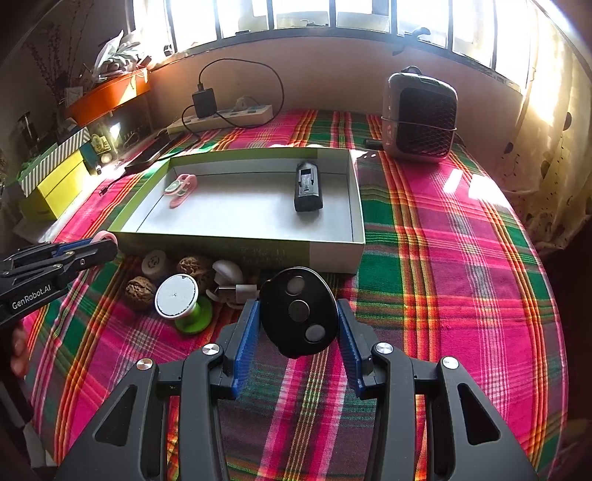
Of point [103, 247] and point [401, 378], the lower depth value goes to point [401, 378].
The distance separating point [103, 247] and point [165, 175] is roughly 15.8 cm.
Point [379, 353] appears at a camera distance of 7.4 cm.
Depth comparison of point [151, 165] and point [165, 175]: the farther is point [151, 165].
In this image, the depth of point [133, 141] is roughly 46.3 cm.
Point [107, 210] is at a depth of 26.4 cm.
